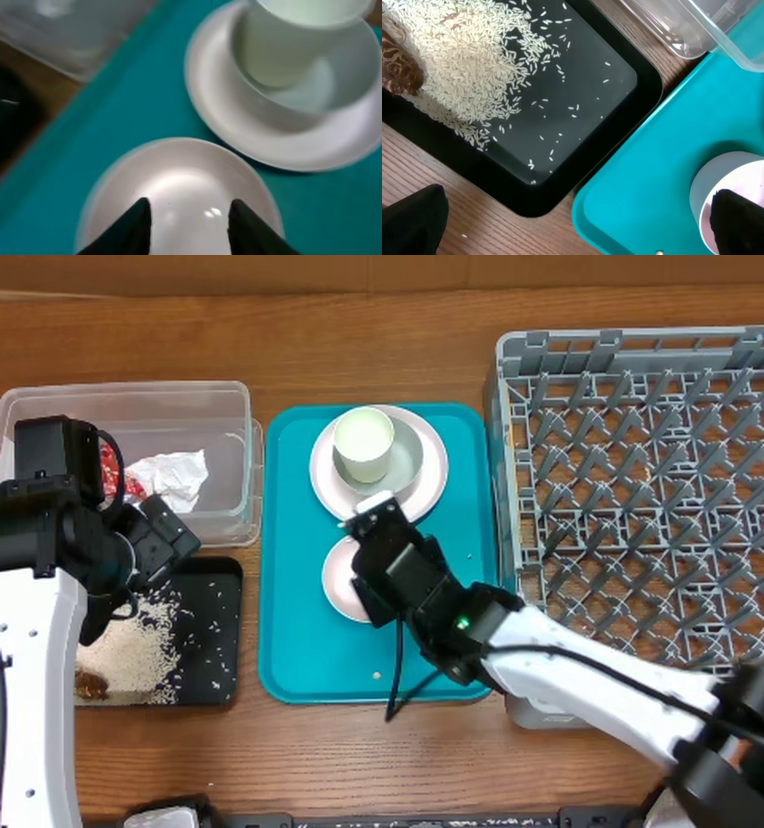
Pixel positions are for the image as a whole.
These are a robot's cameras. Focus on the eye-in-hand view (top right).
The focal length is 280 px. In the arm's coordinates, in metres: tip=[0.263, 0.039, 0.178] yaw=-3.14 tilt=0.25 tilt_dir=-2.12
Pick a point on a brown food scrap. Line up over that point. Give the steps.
Brown food scrap: pixel (384, 50)
Where the gripper would land: (555, 90)
Offset right in the picture ≈ -0.140 m
Offset up in the picture ≈ 0.040 m
Picture right, in the arm's axes = (cos(yaw), sin(yaw)) = (cos(-3.14), sin(-3.14)) = (-1.000, -0.002)
Picture up, in the arm's axes = (-sin(yaw), cos(yaw)) = (0.002, -1.000)
Move = offset right × picture right + offset up × picture up = -0.140 × (-1.000, -0.002) + 0.040 × (0.002, -1.000) = (0.140, -0.040) m
New position = tip + move = (0.263, 0.039) + (0.140, -0.040) = (0.403, -0.001) m
Distance to move = √(0.140² + (-0.040)²) = 0.146 m
Lined up already (within 0.02 m)? 0.146 ≥ 0.02, so no
